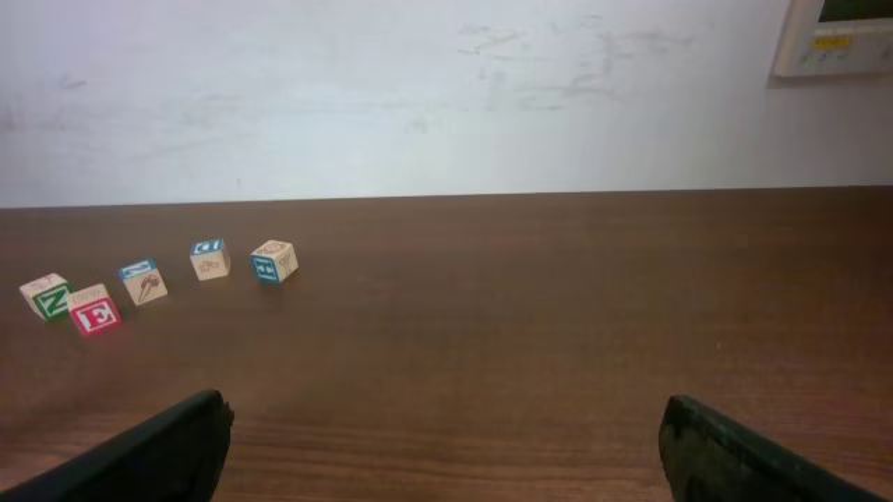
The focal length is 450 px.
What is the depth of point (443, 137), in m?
0.594
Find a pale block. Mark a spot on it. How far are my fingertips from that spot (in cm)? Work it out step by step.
Where the fingertips would meet: pixel (441, 415), depth: about 9.5 cm
Pale block: pixel (141, 276), depth: about 43.5 cm
Ahead = object depth - fingertip depth = 43.5 - 9.5 = 34.0 cm
Right of the fingertips: about -29.1 cm
Down from the fingertips: about -0.8 cm
Total distance = sqrt(ahead^2 + right^2 + down^2) = sqrt(34.0^2 + (-29.1)^2 + (-0.8)^2) = 44.8 cm
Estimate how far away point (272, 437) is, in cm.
29.5
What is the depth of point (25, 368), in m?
0.368
